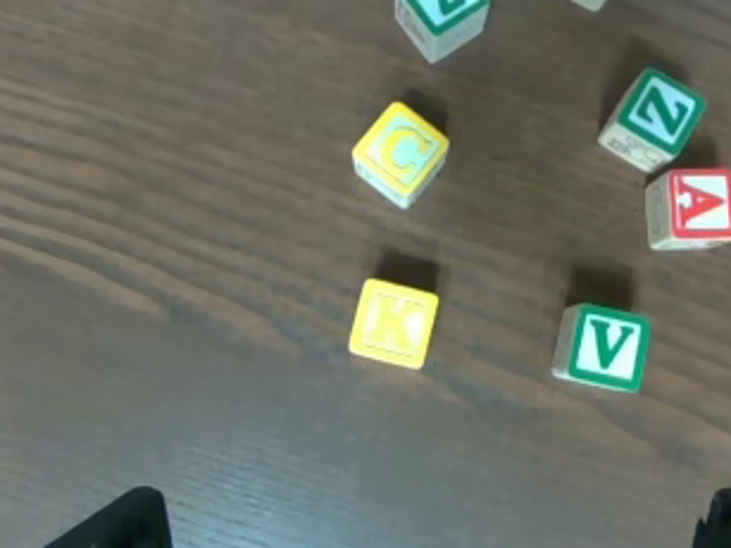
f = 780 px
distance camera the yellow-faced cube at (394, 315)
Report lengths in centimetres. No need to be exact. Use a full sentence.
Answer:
The yellow-faced cube at (394, 315) has a depth from the camera of 31 centimetres.
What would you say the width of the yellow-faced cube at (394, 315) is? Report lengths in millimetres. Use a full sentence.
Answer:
Side to side, the width of the yellow-faced cube at (394, 315) is about 29 millimetres.
